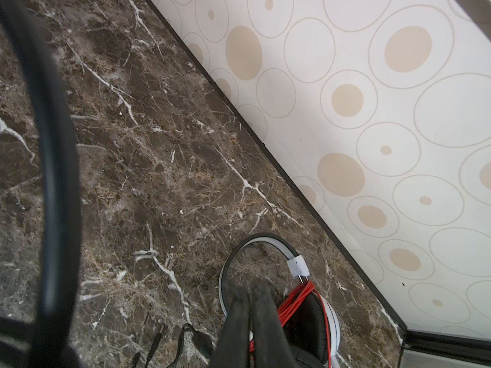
Operator: I need the offset from my fingertips to the white-and-black headphones near <304, 329> along my own left/right, up/down and forward/back axes. Answer in cm.
Robot: right by 8.6; down by 28.7; forward by 14.7
